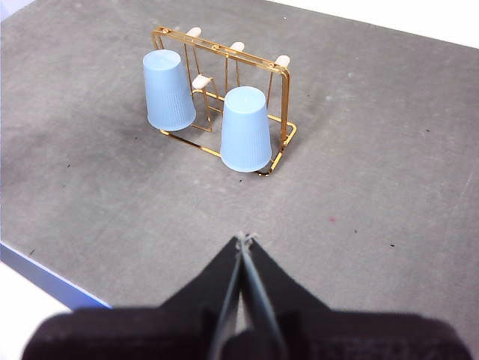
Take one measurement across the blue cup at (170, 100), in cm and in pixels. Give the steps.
Actual size ≈ 12.0 cm
Edge pixels: (166, 50), (173, 129)
Size in pixels = √((173 − 166)² + (129 − 50)²) = 79 px
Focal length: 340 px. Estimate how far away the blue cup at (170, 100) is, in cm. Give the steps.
Distance from the camera = focal length × actual size ÷ size in pixels = 340 × 12.0 ÷ 79 = 51.6 cm
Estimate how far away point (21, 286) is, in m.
0.46
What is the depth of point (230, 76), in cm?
69.6
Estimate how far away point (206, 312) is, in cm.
6.1
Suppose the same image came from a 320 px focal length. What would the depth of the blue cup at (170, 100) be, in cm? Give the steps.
Distance from the camera = focal length × actual size ÷ size in pixels = 320 × 12.0 ÷ 79 = 48.6 cm
